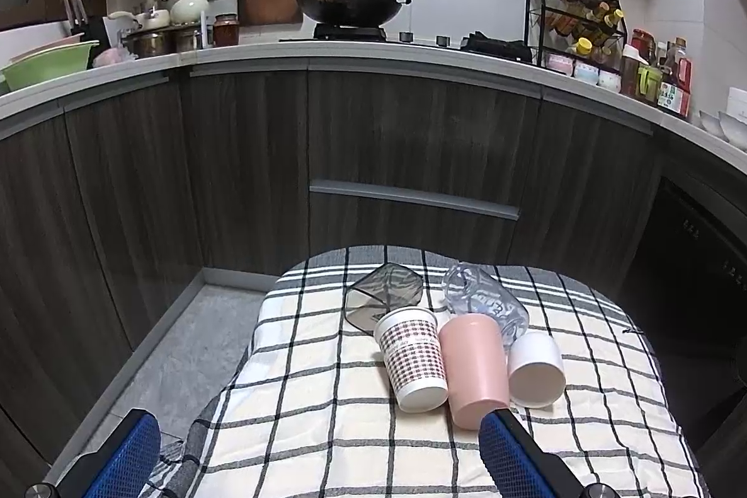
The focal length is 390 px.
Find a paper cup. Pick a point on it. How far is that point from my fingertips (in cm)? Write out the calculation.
Where the fingertips would meet: pixel (318, 403), depth ~ 13.1 cm
Paper cup: pixel (405, 336), depth ~ 38.5 cm
Ahead = object depth - fingertip depth = 38.5 - 13.1 = 25.4 cm
Right of the fingertips ~ 8.8 cm
Down from the fingertips ~ 0.0 cm
Straight-line distance = sqrt(ahead**2 + right**2 + down**2) = sqrt(25.4**2 + 8.8**2 + 0.0**2) = 26.9 cm
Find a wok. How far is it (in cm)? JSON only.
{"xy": [356, 9], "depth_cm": 89.4}
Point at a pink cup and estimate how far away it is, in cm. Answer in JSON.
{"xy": [468, 340], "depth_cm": 37.7}
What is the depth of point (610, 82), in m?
0.82
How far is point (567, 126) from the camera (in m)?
0.76
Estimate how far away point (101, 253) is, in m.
0.81
